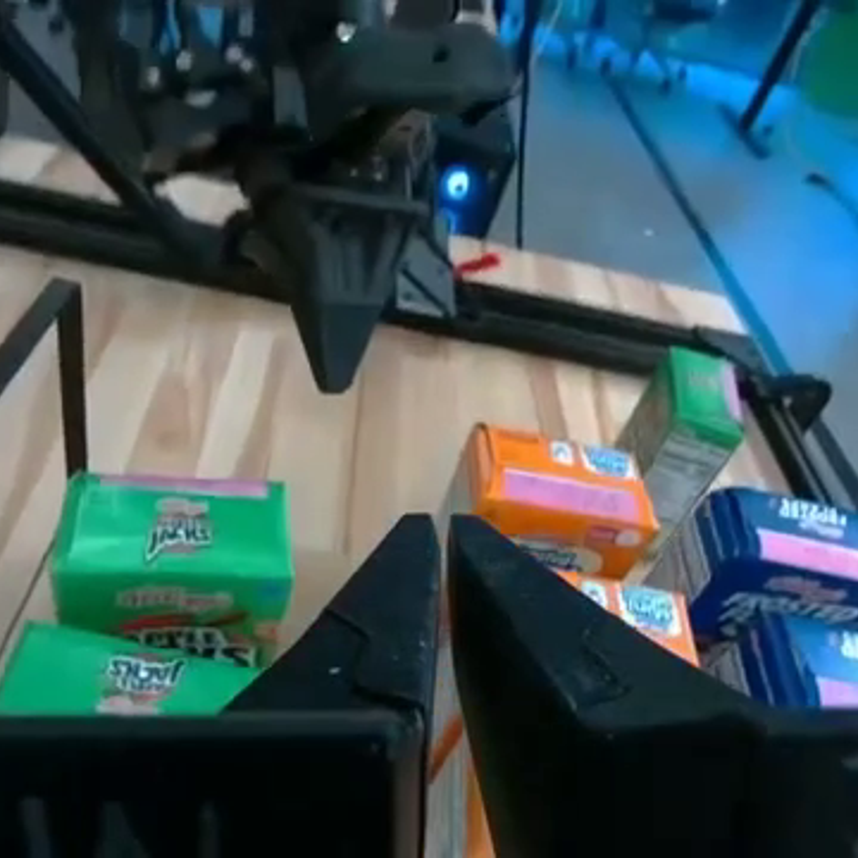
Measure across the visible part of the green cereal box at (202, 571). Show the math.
Actual size ≈ 7.2 cm
Edge pixels: (53, 565), (291, 576)
Apparent size = √((291 - 53)² + (576 - 565)²) = 238 px
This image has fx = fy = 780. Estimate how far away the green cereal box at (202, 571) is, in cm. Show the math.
Distance from the camera = focal length · actual size / apparent size = 780 · 7.2 / 238 = 23.6 cm
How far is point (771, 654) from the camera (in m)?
0.270
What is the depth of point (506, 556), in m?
0.089
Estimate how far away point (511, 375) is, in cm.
64.3
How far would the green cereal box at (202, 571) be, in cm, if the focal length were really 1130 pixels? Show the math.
Distance from the camera = focal length · actual size / apparent size = 1130 · 7.2 / 238 = 34.2 cm
